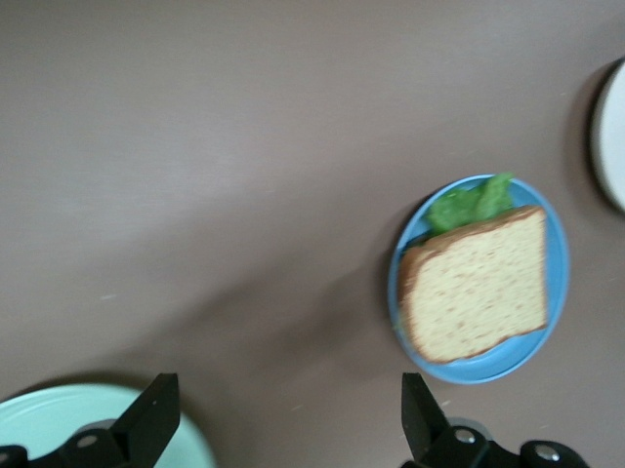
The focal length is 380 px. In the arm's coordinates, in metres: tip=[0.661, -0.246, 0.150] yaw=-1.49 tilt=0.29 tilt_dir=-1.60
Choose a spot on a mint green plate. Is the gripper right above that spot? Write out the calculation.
Mint green plate: pixel (40, 419)
Spot straight below the gripper: (249, 291)
Offset right in the image: about -0.155 m
Offset up in the image: about -0.076 m
Image right, in the arm's axes = (cos(yaw), sin(yaw)) = (cos(-1.49), sin(-1.49)) = (0.081, -0.997)
Image up, in the arm's axes = (-sin(yaw), cos(yaw)) = (0.997, 0.081)
Move = offset right * image right + offset up * image up = -0.155 * (0.081, -0.997) + (-0.076) * (0.997, 0.081) = (-0.088, 0.148) m
Target = tip + move = (0.661, -0.246) + (-0.088, 0.148) = (0.573, -0.098) m
Length of the move = sqrt((-0.088)^2 + 0.148^2) = 0.172 m
Lined up (within 0.02 m)? 0.172 >= 0.02, so no
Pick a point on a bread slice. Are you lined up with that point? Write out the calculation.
Bread slice: pixel (472, 285)
Spot straight below the gripper: (249, 291)
Offset right in the image: about 0.176 m
Offset up in the image: about 0.004 m
Image right, in the arm's axes = (cos(yaw), sin(yaw)) = (cos(-1.49), sin(-1.49)) = (0.081, -0.997)
Image up, in the arm's axes = (-sin(yaw), cos(yaw)) = (0.997, 0.081)
Move = offset right * image right + offset up * image up = 0.176 * (0.081, -0.997) + 0.004 * (0.997, 0.081) = (0.018, -0.175) m
Target = tip + move = (0.661, -0.246) + (0.018, -0.175) = (0.679, -0.421) m
Length of the move = sqrt(0.018^2 + (-0.175)^2) = 0.176 m
Lined up (within 0.02 m)? 0.176 >= 0.02, so no
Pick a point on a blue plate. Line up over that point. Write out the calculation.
Blue plate: pixel (493, 365)
Spot straight below the gripper: (249, 291)
Offset right in the image: about 0.237 m
Offset up in the image: about -0.093 m
Image right, in the arm's axes = (cos(yaw), sin(yaw)) = (cos(-1.49), sin(-1.49)) = (0.081, -0.997)
Image up, in the arm's axes = (-sin(yaw), cos(yaw)) = (0.997, 0.081)
Move = offset right * image right + offset up * image up = 0.237 * (0.081, -0.997) + (-0.093) * (0.997, 0.081) = (-0.074, -0.244) m
Target = tip + move = (0.661, -0.246) + (-0.074, -0.244) = (0.587, -0.490) m
Length of the move = sqrt((-0.074)^2 + (-0.244)^2) = 0.255 m
Lined up already (within 0.02 m)? 0.255 >= 0.02, so no
